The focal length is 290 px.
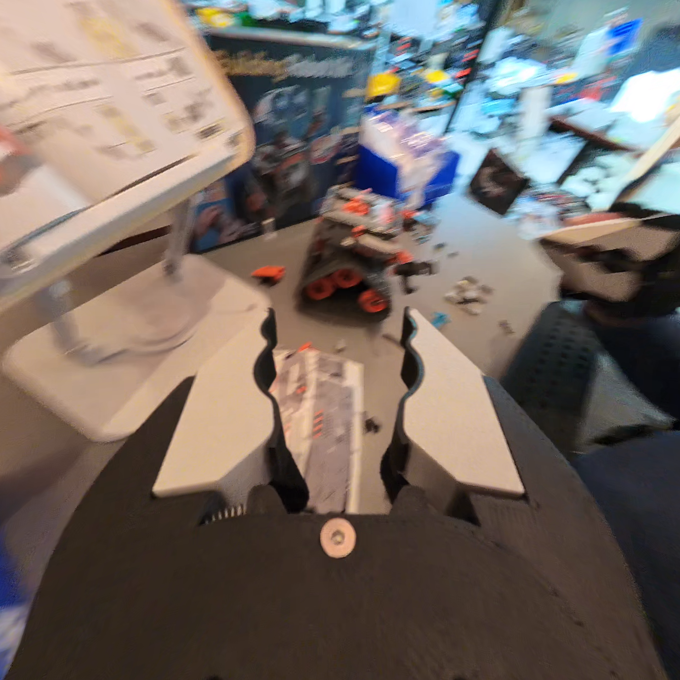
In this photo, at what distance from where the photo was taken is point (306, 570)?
1.78 inches

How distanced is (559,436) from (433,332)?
1.041 feet

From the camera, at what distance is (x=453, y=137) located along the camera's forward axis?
15.070ft

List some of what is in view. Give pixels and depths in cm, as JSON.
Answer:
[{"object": "grey sticker sheet", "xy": [320, 404], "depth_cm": 30.9}, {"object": "grey table", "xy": [460, 250], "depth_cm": 56.2}]

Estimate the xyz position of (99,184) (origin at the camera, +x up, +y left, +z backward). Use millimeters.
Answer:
(95, 147, -174)

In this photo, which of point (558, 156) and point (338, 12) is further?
point (338, 12)

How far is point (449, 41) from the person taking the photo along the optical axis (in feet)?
11.325

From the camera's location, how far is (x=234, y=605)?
0.137ft

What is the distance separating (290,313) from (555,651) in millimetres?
369

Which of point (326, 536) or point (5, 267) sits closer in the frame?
point (326, 536)

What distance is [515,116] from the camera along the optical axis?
4.998 meters

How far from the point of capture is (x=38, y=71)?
16.3cm

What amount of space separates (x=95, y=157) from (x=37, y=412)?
0.231m

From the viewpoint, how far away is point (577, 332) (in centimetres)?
43.8

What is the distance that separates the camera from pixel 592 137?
1.990 metres

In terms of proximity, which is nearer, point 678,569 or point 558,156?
point 678,569

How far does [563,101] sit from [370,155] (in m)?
6.344

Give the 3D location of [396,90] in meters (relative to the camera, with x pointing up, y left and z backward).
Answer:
(2.339, -0.530, -2.678)
